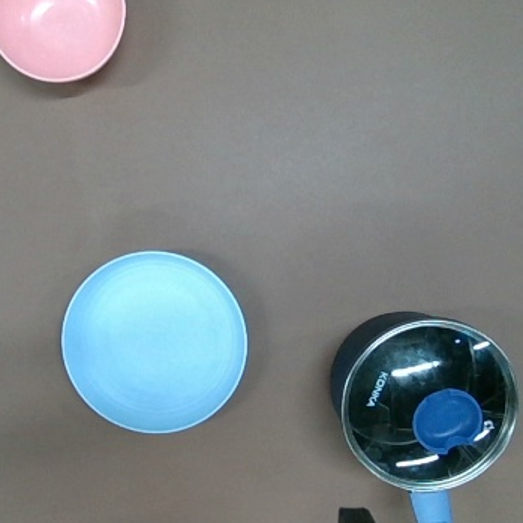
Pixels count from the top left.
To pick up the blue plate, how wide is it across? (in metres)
Approx. 0.201 meters.
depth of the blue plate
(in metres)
Approx. 0.640 meters.
